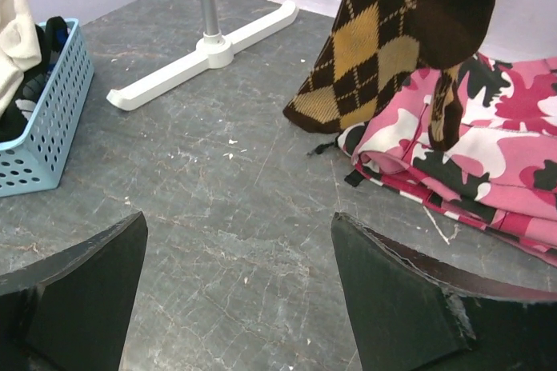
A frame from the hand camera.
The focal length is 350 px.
Q1. Can you tell me the distance from the gripper's fingers to the pink camouflage cloth located at (502, 183)? [metres] A rough figure will do. Reply in plain English.
A1. Distance from the fingertips to the pink camouflage cloth located at (502, 183): 0.29 metres.

Q2. Can you tell me the distance from the gripper's fingers to the blue basket located at (18, 165)? [metres] A rough figure will do. Reply in plain English.
A2. Distance from the fingertips to the blue basket located at (18, 165): 0.32 metres.

